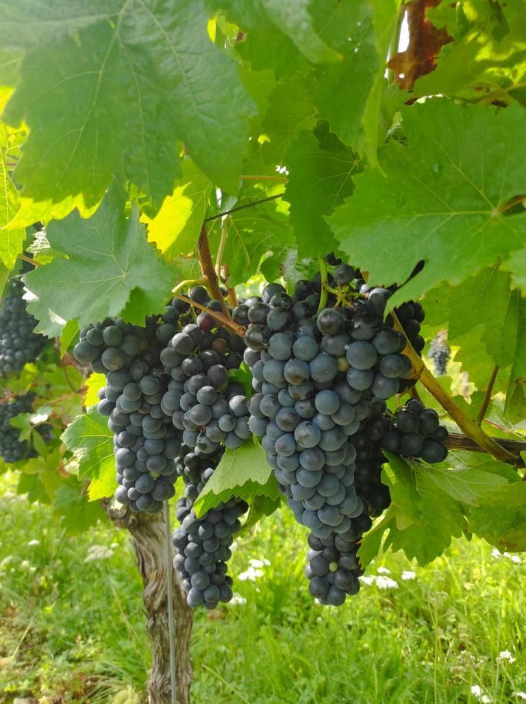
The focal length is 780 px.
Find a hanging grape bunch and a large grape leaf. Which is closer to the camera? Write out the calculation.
Hanging grape bunch: at (329, 408), depth ≈ 46.7 cm
Large grape leaf: at (102, 266), depth ≈ 54.2 cm
Comparison: 46.7 < 54.2
Closer to the camera: hanging grape bunch
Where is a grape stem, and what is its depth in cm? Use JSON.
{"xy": [452, 406], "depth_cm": 54.1}
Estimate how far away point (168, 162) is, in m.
0.429
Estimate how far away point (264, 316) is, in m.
0.487
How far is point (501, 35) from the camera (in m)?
0.435
